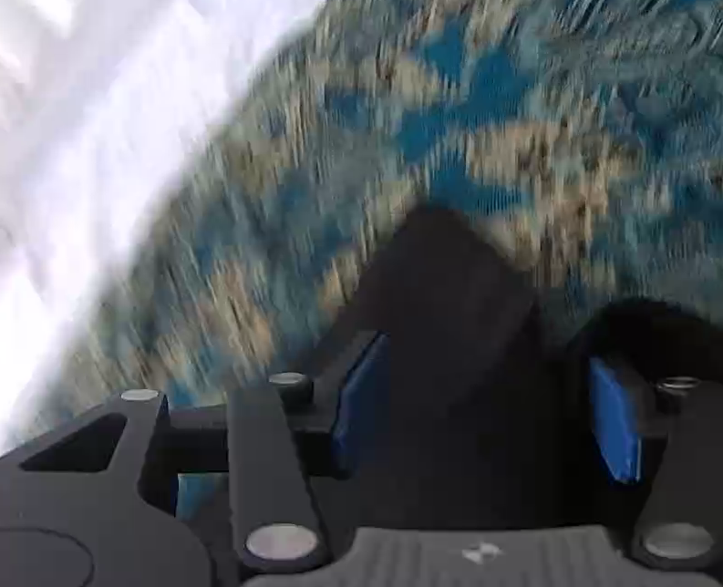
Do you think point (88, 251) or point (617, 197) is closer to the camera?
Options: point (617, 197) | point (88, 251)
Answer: point (617, 197)
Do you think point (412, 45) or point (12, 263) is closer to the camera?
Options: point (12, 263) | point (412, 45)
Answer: point (412, 45)
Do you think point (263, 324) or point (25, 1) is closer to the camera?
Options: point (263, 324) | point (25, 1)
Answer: point (263, 324)
